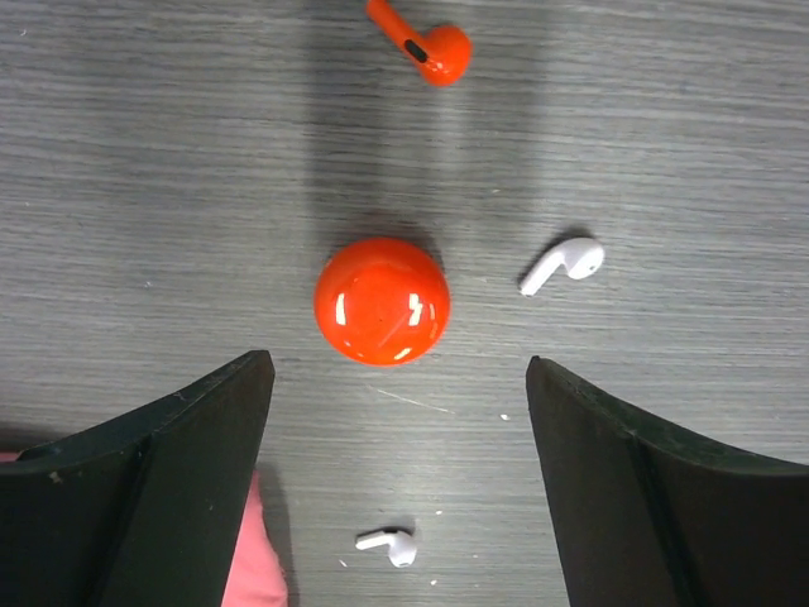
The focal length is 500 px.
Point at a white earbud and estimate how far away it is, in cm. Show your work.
Pixel: (579, 256)
Edges: (526, 275), (603, 249)
Apparent size = √((603 − 526)² + (275 − 249)²) = 81 px
Physical size ≈ 2.8 cm
Distance from the camera = focal length × physical size / apparent size = 500 × 2.8 / 81 = 17.3 cm
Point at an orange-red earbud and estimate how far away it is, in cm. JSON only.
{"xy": [439, 53], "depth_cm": 13.9}
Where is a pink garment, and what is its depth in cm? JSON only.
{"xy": [257, 584], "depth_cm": 26.5}
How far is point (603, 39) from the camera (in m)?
0.147
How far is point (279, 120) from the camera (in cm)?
15.8
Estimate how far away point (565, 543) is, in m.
0.112
